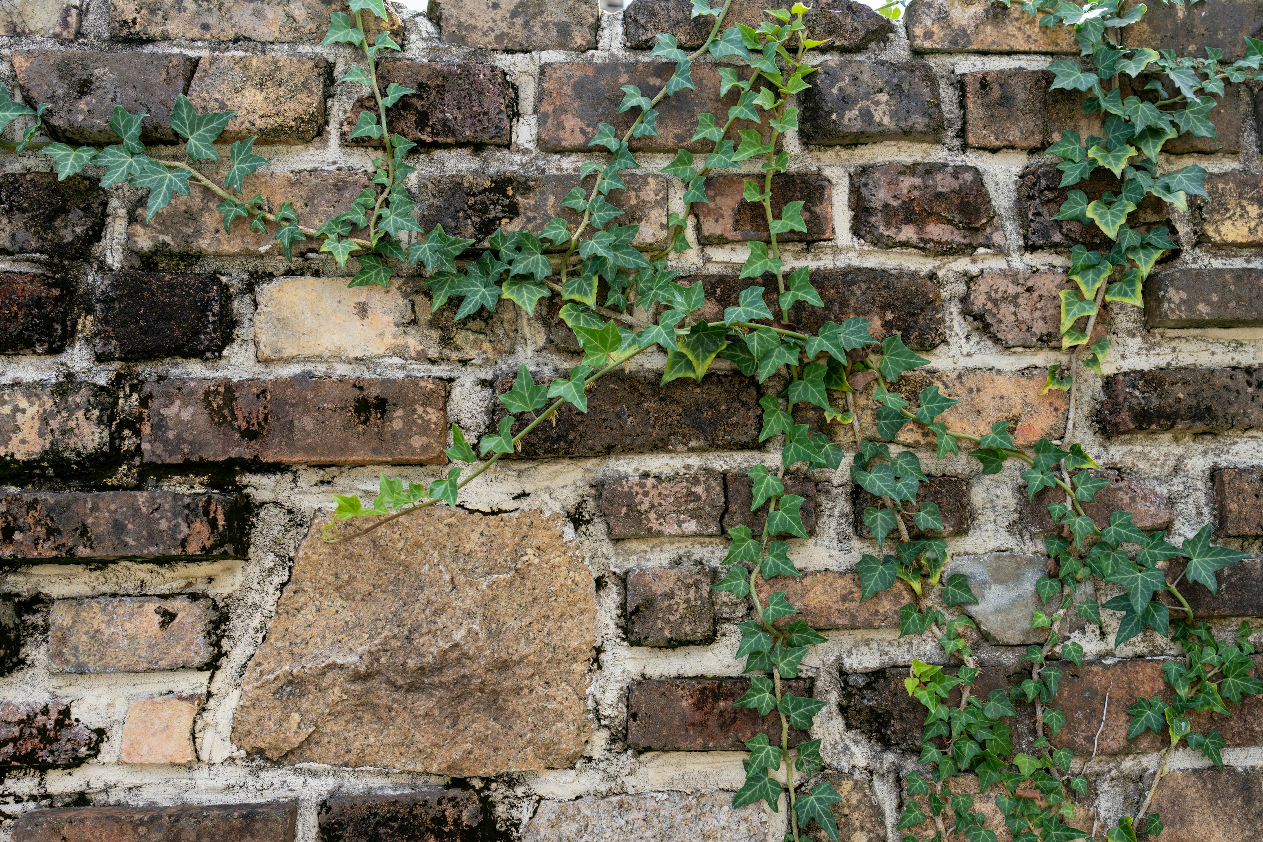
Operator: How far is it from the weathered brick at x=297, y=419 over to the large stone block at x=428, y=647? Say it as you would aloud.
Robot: One hundred ninety millimetres.
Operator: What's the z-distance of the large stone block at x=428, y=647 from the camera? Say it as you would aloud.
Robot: Seven hundred sixty-eight millimetres.
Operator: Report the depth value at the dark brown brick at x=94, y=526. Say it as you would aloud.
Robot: Seven hundred fifty-six millimetres.
